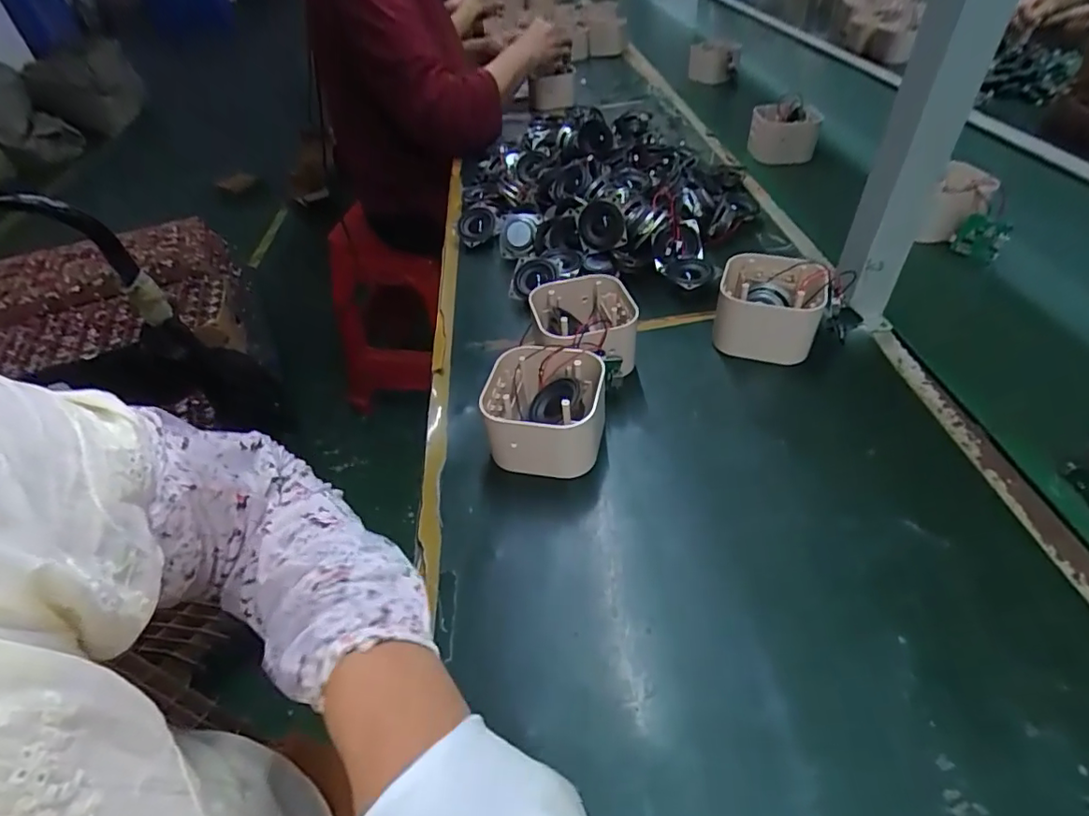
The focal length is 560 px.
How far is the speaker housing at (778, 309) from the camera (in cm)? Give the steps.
Opposite edges: (717, 297), (824, 314)
Real span ≈ 10.0 cm
Span in pixels = √((824 − 717)² + (314 − 297)²) = 108 px
Depth = focal length × real span / span in pixels = 560 × 10.0 / 108 = 51.9 cm
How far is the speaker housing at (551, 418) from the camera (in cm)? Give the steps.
Opposite edges: (543, 346), (543, 477)
Real span ≈ 10.4 cm
Span in pixels = 477 − 346 = 131 px
Depth = focal length × real span / span in pixels = 560 × 10.4 / 131 = 44.5 cm
